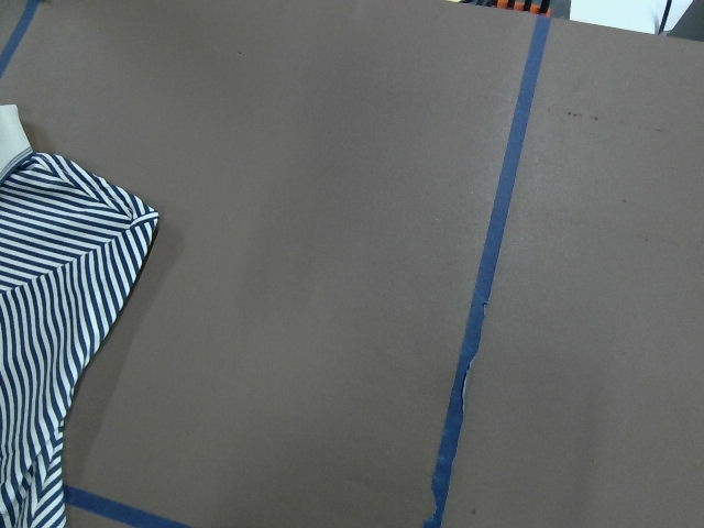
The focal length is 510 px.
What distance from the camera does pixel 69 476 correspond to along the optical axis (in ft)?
1.02

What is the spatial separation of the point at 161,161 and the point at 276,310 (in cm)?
14.4

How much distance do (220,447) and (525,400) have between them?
18.5cm

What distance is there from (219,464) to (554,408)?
20.2 cm

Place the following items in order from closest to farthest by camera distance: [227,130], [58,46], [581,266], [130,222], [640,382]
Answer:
[640,382] < [581,266] < [130,222] < [227,130] < [58,46]

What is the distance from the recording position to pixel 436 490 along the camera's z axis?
29.2 cm

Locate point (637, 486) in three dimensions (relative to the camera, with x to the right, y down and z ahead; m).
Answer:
(0.160, 0.126, 0.285)

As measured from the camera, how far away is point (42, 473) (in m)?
0.31

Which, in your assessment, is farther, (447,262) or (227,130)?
(227,130)

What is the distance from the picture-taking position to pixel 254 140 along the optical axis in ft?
1.20

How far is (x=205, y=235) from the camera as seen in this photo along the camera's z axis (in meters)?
0.35

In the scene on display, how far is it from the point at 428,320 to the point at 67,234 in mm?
255

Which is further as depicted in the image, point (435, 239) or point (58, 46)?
point (58, 46)

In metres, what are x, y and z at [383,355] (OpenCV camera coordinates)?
(0.019, 0.058, 0.317)

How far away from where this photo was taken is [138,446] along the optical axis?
0.31 meters

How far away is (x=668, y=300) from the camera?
0.31 meters

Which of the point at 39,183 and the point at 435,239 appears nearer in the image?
the point at 435,239

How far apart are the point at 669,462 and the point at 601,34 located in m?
0.29

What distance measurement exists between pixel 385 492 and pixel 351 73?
286 millimetres

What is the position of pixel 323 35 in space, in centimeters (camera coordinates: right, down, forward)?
(-2.2, -17.3, 38.8)

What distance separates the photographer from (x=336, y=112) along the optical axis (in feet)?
1.21

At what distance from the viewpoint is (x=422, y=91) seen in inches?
14.46

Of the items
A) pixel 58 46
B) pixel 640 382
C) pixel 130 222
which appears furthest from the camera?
pixel 58 46
